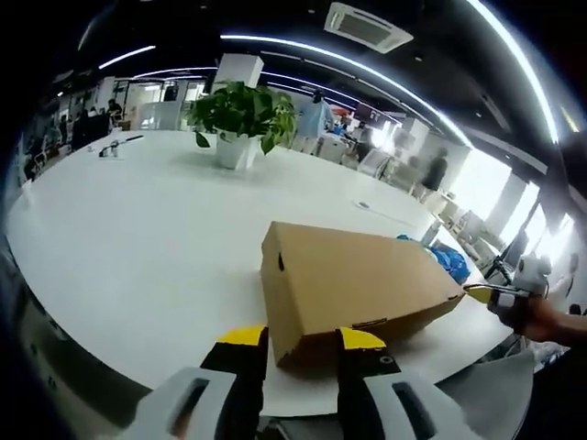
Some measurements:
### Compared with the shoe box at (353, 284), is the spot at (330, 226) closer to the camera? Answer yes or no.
No.

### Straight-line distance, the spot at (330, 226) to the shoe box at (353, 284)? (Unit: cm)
30.8 centimeters.

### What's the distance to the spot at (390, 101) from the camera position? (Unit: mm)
4174 millimeters.

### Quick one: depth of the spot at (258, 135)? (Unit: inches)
20.6 inches.

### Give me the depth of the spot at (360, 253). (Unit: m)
0.217 meters.

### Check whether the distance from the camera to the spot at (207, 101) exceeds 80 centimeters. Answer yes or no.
No.

